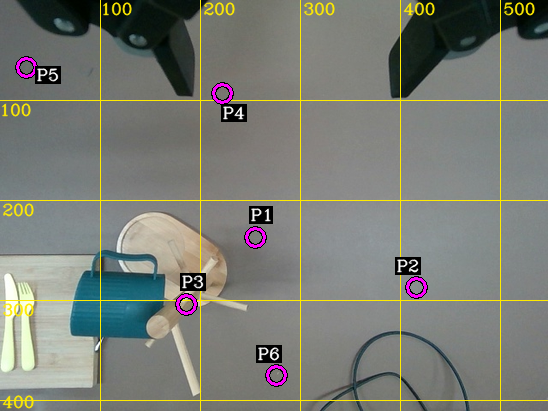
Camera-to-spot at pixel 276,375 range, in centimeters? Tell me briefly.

62.0 centimeters.

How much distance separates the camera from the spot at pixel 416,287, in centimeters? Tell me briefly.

Roughly 63.4 centimeters from the viewpoint.

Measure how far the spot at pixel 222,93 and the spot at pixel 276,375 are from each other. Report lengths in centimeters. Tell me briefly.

Looks like 55.0 centimeters.

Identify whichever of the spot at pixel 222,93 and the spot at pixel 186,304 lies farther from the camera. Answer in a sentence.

I think the spot at pixel 222,93.

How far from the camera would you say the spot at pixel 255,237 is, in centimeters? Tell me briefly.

Somewhere near 63.5 centimeters.

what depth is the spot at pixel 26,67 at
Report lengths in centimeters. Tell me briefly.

Approximately 64.8 centimeters.

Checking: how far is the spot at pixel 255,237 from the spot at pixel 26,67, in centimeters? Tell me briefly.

Straight line: 56.2 centimeters.

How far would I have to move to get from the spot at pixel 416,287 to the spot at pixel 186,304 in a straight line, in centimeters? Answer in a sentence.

They're about 44.5 centimeters apart.

